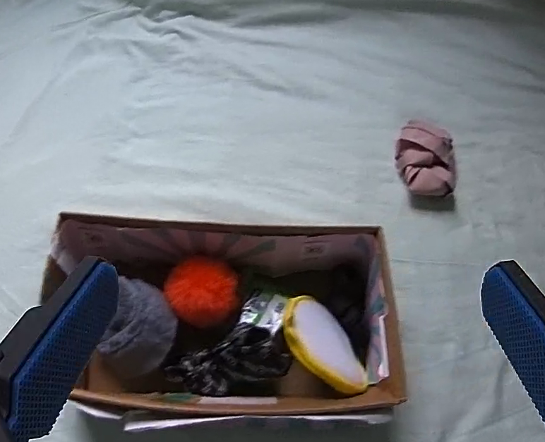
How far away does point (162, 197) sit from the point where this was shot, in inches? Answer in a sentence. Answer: The scene depth at point (162, 197) is 20.3 in.
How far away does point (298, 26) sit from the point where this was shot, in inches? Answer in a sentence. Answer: The scene depth at point (298, 26) is 24.9 in.
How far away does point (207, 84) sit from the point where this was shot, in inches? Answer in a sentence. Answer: The scene depth at point (207, 84) is 23.1 in.
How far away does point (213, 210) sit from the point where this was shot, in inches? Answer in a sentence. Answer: The scene depth at point (213, 210) is 20.0 in.
